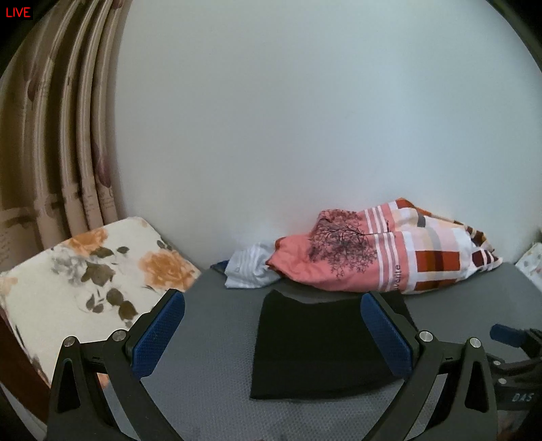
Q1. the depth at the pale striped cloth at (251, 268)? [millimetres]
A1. I'd say 538 millimeters.

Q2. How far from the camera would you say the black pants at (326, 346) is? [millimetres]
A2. That's 306 millimeters.

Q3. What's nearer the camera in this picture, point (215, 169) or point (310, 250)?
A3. Pretty sure it's point (310, 250).

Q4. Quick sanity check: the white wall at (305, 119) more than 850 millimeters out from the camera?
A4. No

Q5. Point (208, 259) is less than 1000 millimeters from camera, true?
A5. Yes

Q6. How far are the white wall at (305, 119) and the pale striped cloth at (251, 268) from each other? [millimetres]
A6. It comes to 438 millimeters.

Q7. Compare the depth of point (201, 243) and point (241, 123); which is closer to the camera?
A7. point (241, 123)

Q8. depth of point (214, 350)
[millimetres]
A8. Point (214, 350) sits about 346 millimeters away.

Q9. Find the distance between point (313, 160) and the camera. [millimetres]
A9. 559 millimeters or so.

